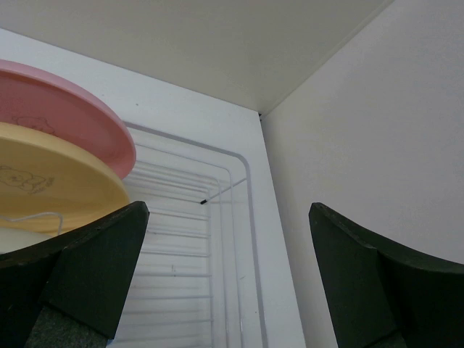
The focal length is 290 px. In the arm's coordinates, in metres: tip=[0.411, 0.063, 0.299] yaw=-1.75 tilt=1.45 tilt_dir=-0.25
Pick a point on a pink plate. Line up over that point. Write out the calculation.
Pink plate: at (39, 101)
Spot straight below the gripper: (116, 289)
Gap right in the picture ≈ -0.118 m
Gap up in the picture ≈ 0.103 m
Picture right, in the arm's axes = (cos(yaw), sin(yaw)) = (cos(-1.75), sin(-1.75)) = (-0.178, -0.984)
Picture up, in the arm's axes = (-sin(yaw), cos(yaw)) = (0.984, -0.178)
Move = gap right × picture right + gap up × picture up = -0.118 × (-0.178, -0.984) + 0.103 × (0.984, -0.178) = (0.122, 0.098) m
Goal = tip + move = (0.411, 0.063) + (0.122, 0.098) = (0.533, 0.161) m
Length of the move = √(0.122² + 0.098²) = 0.156 m
Lined up before the move (within 0.02 m)? 0.156 ≥ 0.02, so no
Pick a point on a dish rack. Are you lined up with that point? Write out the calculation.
Dish rack: at (193, 296)
Spot straight below the gripper: (116, 289)
Gap right in the picture ≈ 0.106 m
Gap up in the picture ≈ 0.001 m
Picture right, in the arm's axes = (cos(yaw), sin(yaw)) = (cos(-1.75), sin(-1.75)) = (-0.178, -0.984)
Picture up, in the arm's axes = (-sin(yaw), cos(yaw)) = (0.984, -0.178)
Move = gap right × picture right + gap up × picture up = 0.106 × (-0.178, -0.984) + 0.001 × (0.984, -0.178) = (-0.018, -0.104) m
Goal = tip + move = (0.411, 0.063) + (-0.018, -0.104) = (0.393, -0.041) m
Length of the move = √((-0.018)² + (-0.104)²) = 0.106 m
Lined up (within 0.02 m)? 0.106 ≥ 0.02, so no
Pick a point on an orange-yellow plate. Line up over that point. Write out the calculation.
Orange-yellow plate: at (48, 174)
Spot straight below the gripper: (116, 289)
Gap right in the picture ≈ -0.096 m
Gap up in the picture ≈ 0.053 m
Picture right, in the arm's axes = (cos(yaw), sin(yaw)) = (cos(-1.75), sin(-1.75)) = (-0.178, -0.984)
Picture up, in the arm's axes = (-sin(yaw), cos(yaw)) = (0.984, -0.178)
Move = gap right × picture right + gap up × picture up = -0.096 × (-0.178, -0.984) + 0.053 × (0.984, -0.178) = (0.069, 0.085) m
Goal = tip + move = (0.411, 0.063) + (0.069, 0.085) = (0.480, 0.148) m
Length of the move = √(0.069² + 0.085²) = 0.109 m
Lined up before the move (within 0.02 m)? 0.109 ≥ 0.02, so no
